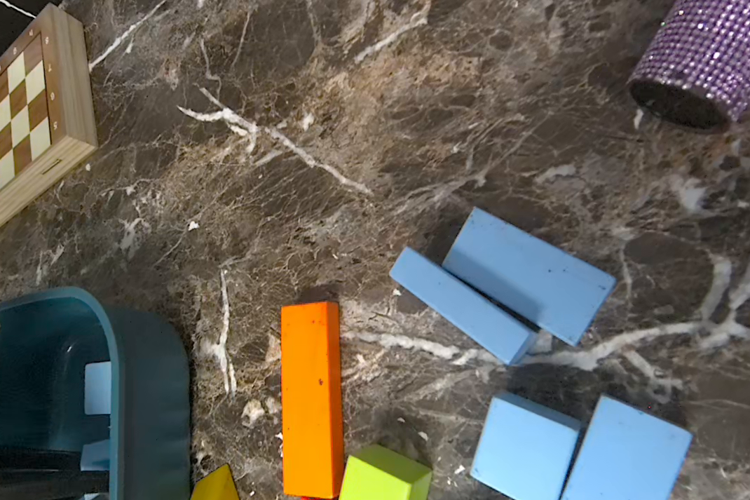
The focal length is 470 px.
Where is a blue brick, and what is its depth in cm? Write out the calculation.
Position in the image: (505, 336)
Endpoints: (396, 262), (525, 351)
Apparent size = √((525 - 396)² + (351 - 262)²) = 157 px
True size ≈ 6.2 cm
Distance from the camera = focal length · true size / apparent size = 470 · 6.2 / 157 = 18.6 cm
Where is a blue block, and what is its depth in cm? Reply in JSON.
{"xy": [631, 456], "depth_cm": 16.8}
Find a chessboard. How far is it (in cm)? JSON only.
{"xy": [15, 134], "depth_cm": 39.5}
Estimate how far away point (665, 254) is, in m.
0.183
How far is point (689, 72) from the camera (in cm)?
15.6
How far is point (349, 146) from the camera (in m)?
0.261
